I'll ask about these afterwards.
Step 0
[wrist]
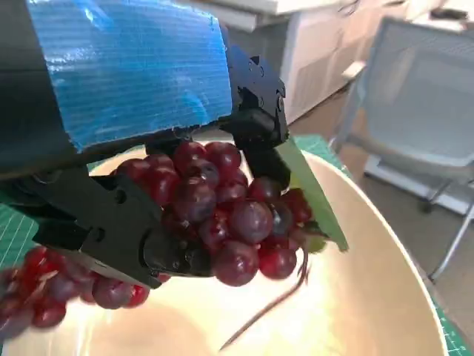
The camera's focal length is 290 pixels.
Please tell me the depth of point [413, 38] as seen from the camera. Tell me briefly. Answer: 77.3 centimeters or so.
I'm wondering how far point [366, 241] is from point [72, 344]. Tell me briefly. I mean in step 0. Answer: Roughly 21.6 centimeters.
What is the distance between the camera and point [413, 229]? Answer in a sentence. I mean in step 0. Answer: It's about 138.9 centimeters away.
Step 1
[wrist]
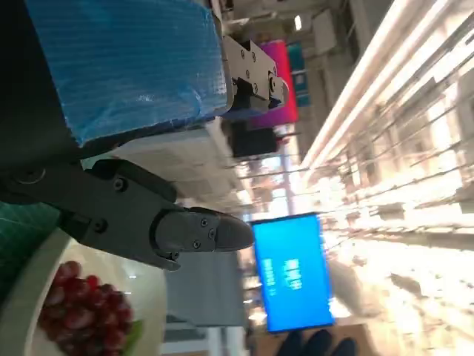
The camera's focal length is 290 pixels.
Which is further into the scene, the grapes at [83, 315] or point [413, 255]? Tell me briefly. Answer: Point [413, 255], I'd say.
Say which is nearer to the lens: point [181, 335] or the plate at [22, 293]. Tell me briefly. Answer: The plate at [22, 293], I think.
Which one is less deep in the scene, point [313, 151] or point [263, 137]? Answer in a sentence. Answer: Point [263, 137] is the nearer one.
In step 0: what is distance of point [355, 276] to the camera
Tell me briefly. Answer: Maybe 22.3 centimeters.
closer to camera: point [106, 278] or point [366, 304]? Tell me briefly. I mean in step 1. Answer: Point [106, 278], it seems.
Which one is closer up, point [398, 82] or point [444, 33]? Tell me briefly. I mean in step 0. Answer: Point [444, 33].
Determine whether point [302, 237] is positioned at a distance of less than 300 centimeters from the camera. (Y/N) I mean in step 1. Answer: Y
